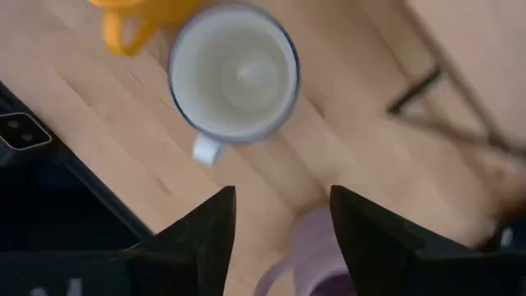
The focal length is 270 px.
- fingertip plane to the handle at (207,146): 8.5 centimetres
- the handle at (207,146) lateral side: Left
